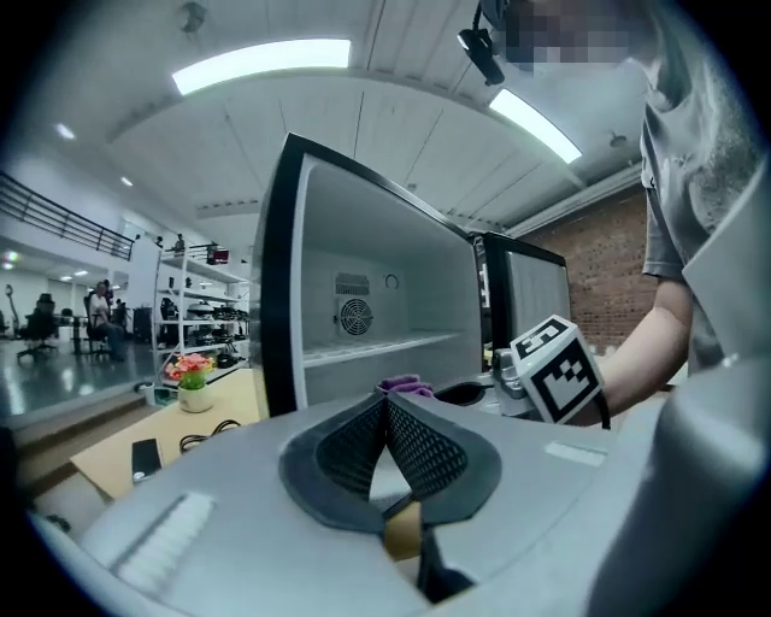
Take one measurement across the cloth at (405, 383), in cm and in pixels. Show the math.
Actual size ≈ 5.9 cm
Opposite edges: (381, 381), (432, 387)
Size in pixels = √((432 − 381)² + (387 − 381)²) = 51 px
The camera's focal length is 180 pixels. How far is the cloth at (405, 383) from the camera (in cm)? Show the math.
Distance from the camera = focal length × actual size ÷ size in pixels = 180 × 5.9 ÷ 51 = 20.8 cm
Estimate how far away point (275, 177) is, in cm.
12.0
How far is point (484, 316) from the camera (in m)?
0.38
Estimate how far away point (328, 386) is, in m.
0.35
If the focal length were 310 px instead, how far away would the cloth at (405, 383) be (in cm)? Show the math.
Distance from the camera = focal length × actual size ÷ size in pixels = 310 × 5.9 ÷ 51 = 35.9 cm
